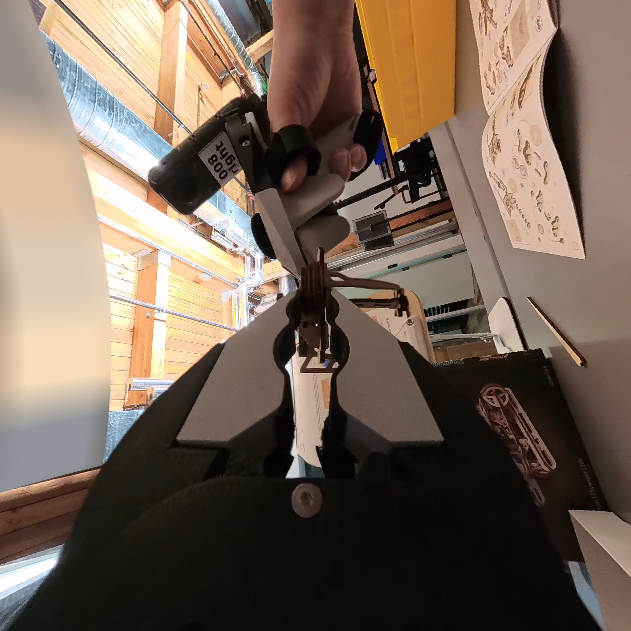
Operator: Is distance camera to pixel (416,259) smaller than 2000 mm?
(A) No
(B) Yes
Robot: (A)
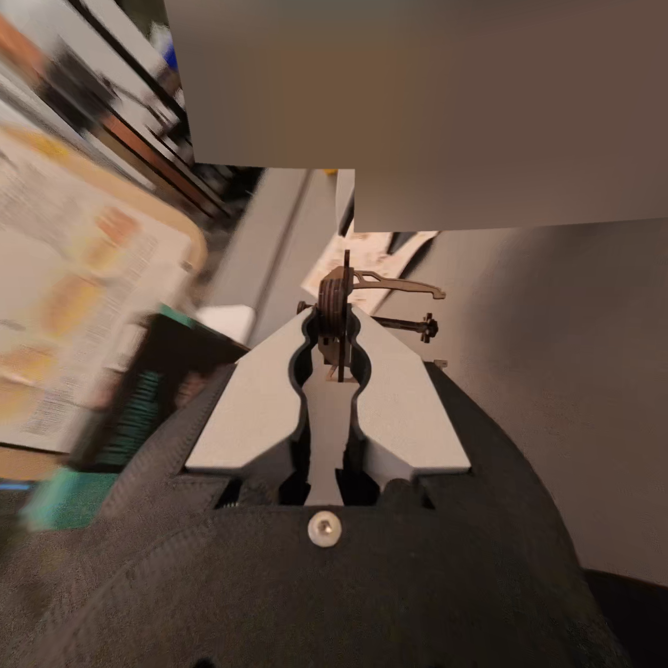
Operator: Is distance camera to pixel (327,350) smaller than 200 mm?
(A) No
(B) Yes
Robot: (B)
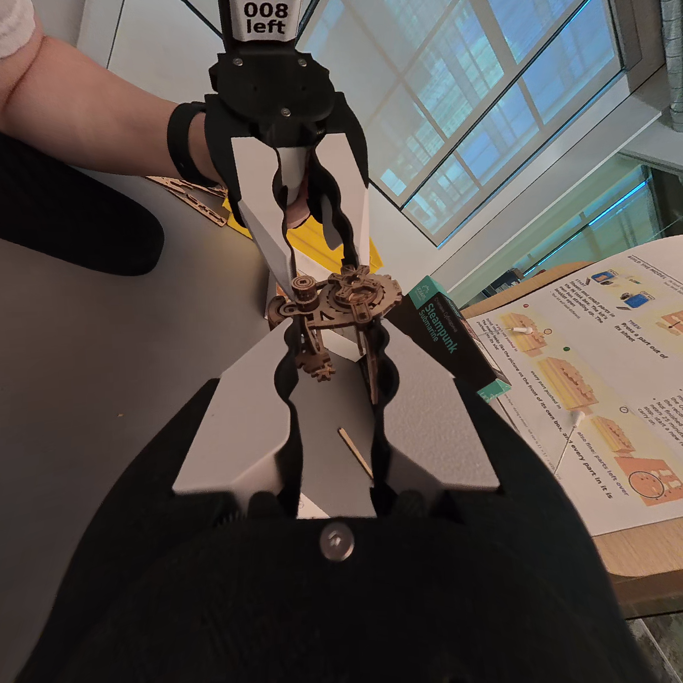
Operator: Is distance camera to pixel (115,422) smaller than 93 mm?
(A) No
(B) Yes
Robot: (A)
